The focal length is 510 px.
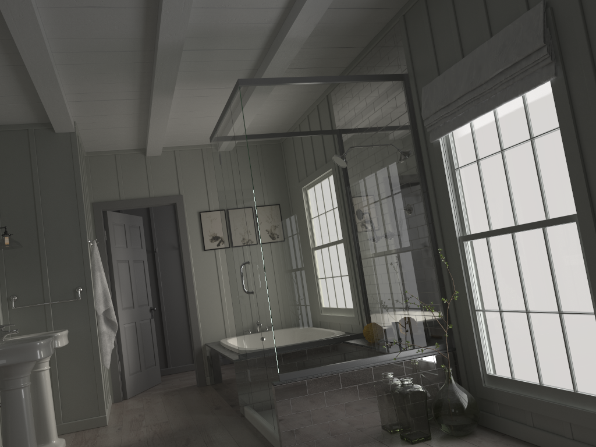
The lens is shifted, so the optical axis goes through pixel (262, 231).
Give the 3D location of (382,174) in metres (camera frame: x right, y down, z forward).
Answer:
(0.81, -0.38, 3.46)

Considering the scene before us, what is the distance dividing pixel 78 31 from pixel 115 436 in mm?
3050

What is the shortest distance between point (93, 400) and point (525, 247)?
369 centimetres

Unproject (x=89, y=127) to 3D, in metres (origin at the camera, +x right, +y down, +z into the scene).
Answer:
(-1.68, -1.02, 5.02)

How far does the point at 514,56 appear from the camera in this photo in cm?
253

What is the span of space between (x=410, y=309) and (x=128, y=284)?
3.66 metres

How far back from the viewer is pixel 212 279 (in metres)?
5.98

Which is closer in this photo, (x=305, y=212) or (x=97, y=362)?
(x=305, y=212)

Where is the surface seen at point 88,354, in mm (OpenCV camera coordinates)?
(-1553, 1094, 4592)

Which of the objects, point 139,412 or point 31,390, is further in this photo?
point 139,412

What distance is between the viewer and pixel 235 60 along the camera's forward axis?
3984 millimetres

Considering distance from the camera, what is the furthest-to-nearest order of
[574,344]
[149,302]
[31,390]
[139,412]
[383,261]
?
1. [149,302]
2. [139,412]
3. [31,390]
4. [383,261]
5. [574,344]

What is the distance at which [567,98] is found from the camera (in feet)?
7.64

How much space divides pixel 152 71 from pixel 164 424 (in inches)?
113

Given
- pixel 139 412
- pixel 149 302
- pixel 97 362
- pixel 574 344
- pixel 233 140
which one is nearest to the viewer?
pixel 574 344

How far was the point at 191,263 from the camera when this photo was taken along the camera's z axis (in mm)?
5929

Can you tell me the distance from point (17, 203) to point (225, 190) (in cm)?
198

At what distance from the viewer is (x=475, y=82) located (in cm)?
284

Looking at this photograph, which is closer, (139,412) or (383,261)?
(383,261)

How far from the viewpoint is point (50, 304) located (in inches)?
180

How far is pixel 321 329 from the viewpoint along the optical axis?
3212 millimetres

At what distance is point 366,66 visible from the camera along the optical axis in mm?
4114

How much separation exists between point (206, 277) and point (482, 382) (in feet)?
11.4
